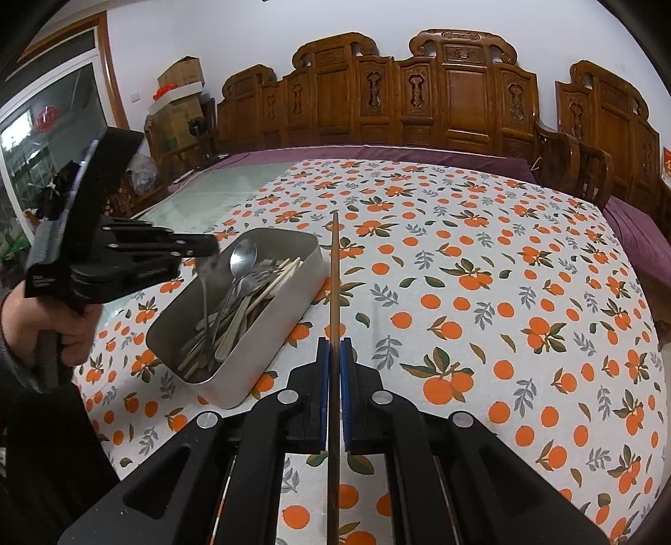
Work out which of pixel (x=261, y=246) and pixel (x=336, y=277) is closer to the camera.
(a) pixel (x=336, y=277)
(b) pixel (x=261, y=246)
(a) pixel (x=336, y=277)

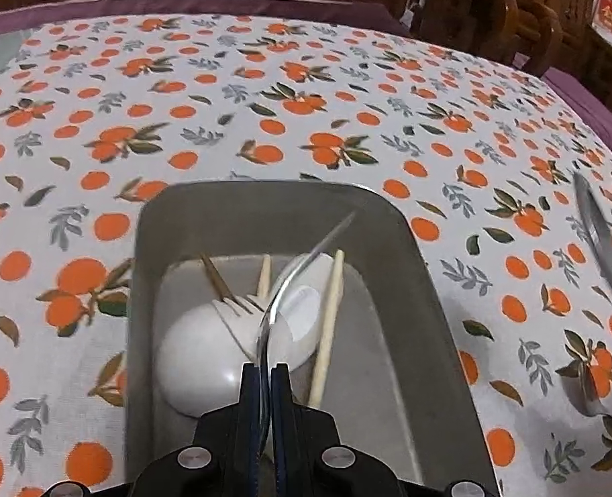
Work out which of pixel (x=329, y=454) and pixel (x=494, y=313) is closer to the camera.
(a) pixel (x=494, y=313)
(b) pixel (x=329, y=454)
(b) pixel (x=329, y=454)

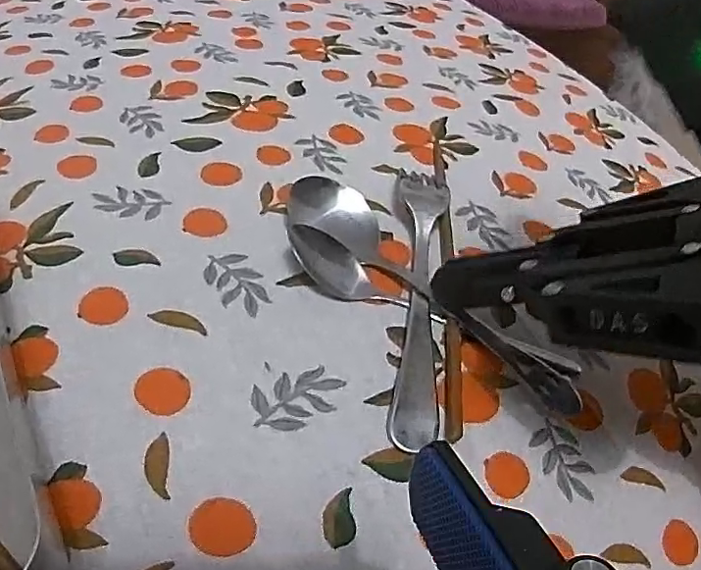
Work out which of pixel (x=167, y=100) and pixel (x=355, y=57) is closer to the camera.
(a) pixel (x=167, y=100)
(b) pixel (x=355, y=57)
(a) pixel (x=167, y=100)

